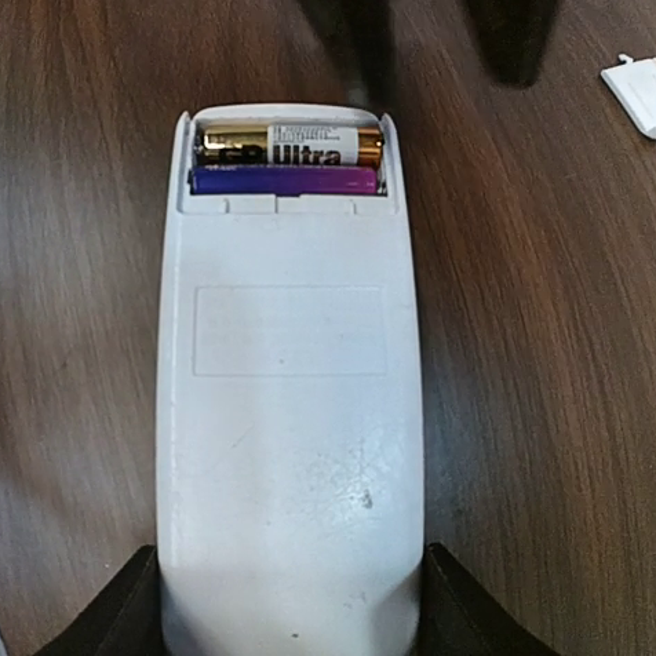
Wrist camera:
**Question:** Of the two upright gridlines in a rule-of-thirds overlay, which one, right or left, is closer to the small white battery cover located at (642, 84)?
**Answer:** right

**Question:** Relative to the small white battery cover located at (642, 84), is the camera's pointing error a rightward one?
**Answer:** no

